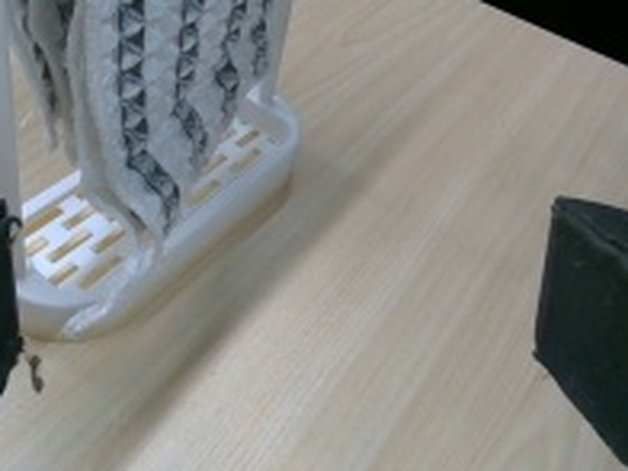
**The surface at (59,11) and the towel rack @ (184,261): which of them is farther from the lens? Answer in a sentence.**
Between the surface at (59,11) and the towel rack @ (184,261), the greater distance from the camera belongs to the towel rack @ (184,261).

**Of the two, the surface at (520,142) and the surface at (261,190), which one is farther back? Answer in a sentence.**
Of the surface at (520,142) and the surface at (261,190), the camera is farther from the surface at (520,142).

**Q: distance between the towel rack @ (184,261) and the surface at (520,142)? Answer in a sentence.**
The towel rack @ (184,261) and the surface at (520,142) are 8.6 in apart.

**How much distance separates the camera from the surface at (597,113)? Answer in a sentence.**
The z-distance from the camera to the surface at (597,113) is 17.3 in.

